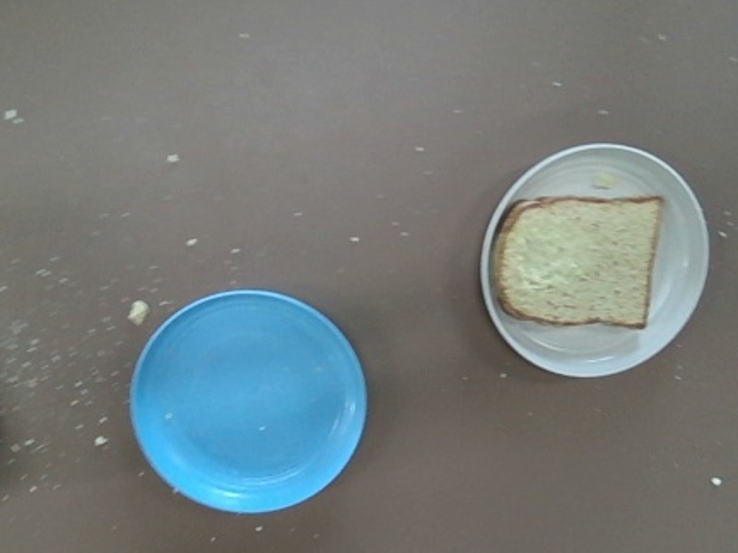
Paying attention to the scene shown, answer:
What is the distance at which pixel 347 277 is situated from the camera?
1.878ft

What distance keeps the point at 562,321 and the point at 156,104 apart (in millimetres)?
383

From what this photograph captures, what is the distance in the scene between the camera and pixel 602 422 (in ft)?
2.014

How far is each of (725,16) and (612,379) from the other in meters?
0.321

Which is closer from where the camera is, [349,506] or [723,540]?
[349,506]

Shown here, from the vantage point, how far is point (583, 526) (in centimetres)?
62.5

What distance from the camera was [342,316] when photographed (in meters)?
0.576

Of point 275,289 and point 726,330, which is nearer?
point 275,289

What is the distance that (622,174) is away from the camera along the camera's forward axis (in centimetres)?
57.6

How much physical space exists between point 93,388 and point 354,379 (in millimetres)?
228

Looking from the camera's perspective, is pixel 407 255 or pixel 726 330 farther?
pixel 726 330

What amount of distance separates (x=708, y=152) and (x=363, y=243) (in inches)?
12.19

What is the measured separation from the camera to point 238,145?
1.805 feet

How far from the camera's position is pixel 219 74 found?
54.2 centimetres

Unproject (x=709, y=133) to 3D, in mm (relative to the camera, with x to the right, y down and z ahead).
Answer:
(293, -122, 592)

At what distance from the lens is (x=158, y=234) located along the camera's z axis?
55.1 centimetres

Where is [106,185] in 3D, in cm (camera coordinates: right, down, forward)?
(-21.6, -7.5, 54.1)

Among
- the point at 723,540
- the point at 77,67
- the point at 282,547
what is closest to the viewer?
the point at 77,67

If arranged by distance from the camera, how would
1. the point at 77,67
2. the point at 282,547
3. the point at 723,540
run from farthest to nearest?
the point at 723,540 > the point at 282,547 > the point at 77,67

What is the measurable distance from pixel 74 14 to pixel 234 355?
11.78 inches

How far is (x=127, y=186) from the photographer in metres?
0.544

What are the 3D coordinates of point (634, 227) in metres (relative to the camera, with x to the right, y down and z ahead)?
(0.222, -0.040, 0.568)

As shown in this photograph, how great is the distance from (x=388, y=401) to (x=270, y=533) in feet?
0.543
